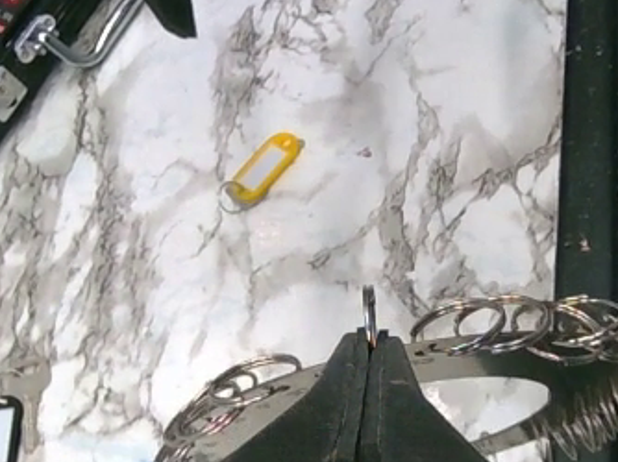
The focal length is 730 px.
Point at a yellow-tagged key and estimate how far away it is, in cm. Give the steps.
Location: (278, 152)
Opposite edges: (233, 201), (297, 137)
Apparent size = √((297 − 233)² + (201 − 137)²) = 91 px
Actual size ≈ 5.3 cm
Distance from the camera = focal length × actual size / apparent size = 730 × 5.3 / 91 = 42.5 cm
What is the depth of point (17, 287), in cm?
42.5
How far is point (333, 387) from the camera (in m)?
0.112
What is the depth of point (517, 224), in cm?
37.1
